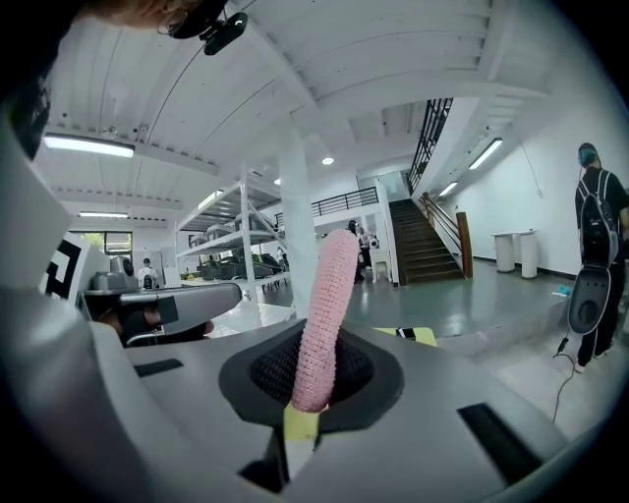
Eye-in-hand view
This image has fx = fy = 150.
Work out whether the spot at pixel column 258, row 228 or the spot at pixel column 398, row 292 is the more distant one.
the spot at pixel column 398, row 292
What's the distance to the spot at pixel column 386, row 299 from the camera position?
215 cm
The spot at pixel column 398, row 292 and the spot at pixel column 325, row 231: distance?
524 cm
